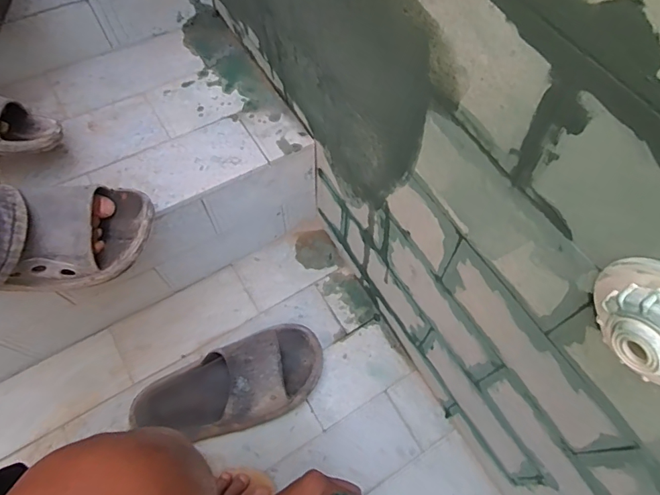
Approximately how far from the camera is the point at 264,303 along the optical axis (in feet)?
2.468

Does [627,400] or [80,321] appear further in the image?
[80,321]

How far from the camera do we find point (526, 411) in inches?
17.19

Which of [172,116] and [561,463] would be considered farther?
[172,116]

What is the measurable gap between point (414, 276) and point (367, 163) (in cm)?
14.6

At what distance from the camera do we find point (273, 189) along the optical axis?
653 millimetres

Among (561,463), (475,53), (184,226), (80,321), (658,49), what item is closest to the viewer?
(658,49)

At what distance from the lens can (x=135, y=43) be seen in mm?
719

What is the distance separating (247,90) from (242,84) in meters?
0.015

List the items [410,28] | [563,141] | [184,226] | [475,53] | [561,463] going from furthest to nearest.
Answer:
[184,226] > [561,463] > [410,28] > [475,53] > [563,141]

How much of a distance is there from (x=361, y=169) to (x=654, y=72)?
13.91 inches

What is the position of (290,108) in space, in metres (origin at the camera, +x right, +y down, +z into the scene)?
(-0.054, -0.196, 0.635)

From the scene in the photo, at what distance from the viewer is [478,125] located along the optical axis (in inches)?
11.51

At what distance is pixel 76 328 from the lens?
70.2cm

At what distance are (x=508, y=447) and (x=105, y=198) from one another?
0.550 m

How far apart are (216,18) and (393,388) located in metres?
0.649

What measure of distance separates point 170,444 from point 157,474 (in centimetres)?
3.3

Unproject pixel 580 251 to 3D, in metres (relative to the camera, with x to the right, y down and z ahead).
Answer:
(0.153, 0.003, 0.262)

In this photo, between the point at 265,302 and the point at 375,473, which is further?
the point at 265,302

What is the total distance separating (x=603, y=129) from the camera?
0.679 ft

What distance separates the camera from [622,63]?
184mm

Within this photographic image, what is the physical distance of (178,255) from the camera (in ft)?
2.193

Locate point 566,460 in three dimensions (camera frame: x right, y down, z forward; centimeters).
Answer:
(22.8, 20.6, 41.5)
